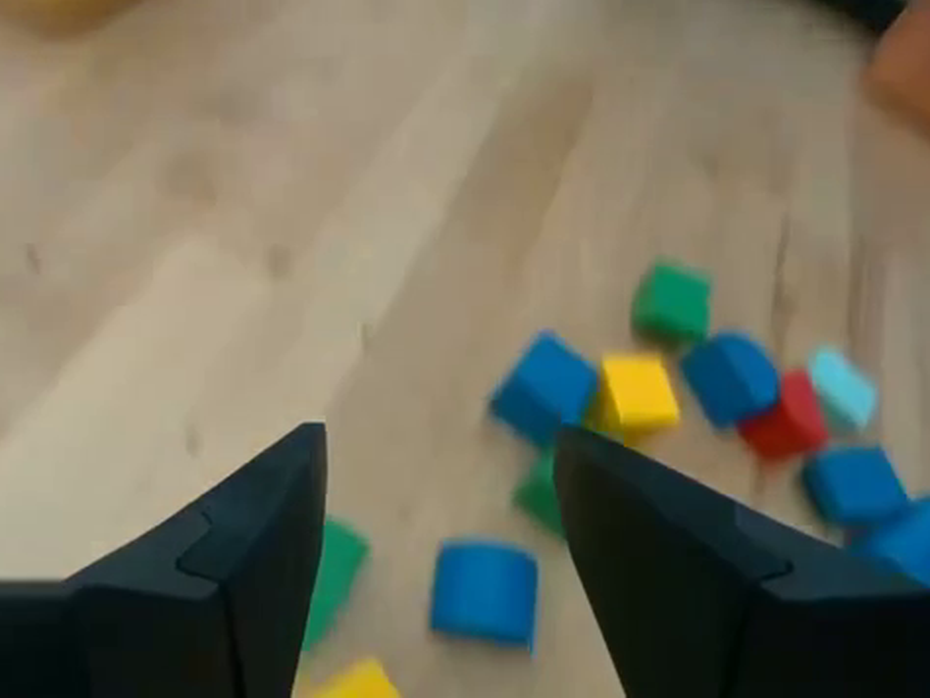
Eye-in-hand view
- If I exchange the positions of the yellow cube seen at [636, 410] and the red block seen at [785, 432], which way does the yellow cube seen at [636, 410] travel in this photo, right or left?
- right
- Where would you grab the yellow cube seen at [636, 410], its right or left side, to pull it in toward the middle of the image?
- left
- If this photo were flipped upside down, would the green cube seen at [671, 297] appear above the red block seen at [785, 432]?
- no
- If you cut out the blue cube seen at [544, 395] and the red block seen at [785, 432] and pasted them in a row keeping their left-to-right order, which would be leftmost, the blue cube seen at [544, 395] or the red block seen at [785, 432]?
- the blue cube
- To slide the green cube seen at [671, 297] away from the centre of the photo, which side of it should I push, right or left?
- left
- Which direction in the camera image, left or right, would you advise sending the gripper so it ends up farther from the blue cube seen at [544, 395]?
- left
